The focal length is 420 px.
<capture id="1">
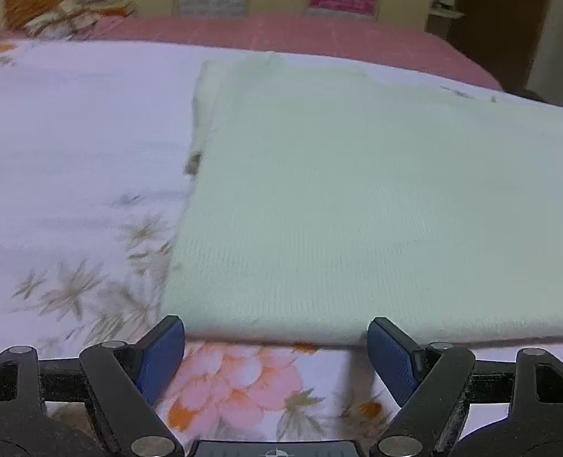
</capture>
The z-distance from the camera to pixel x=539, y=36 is 2.58 meters.
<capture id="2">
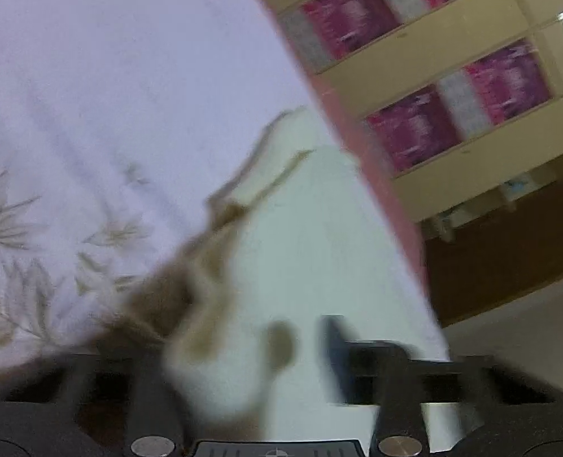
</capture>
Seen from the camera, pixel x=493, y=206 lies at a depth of 2.68 meters.
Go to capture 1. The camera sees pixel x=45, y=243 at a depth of 0.16 meters.
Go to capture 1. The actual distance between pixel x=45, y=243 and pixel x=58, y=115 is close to 0.12 meters.
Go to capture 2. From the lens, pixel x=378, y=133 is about 2.32 meters away.
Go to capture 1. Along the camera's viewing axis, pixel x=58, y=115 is 0.24 meters out.
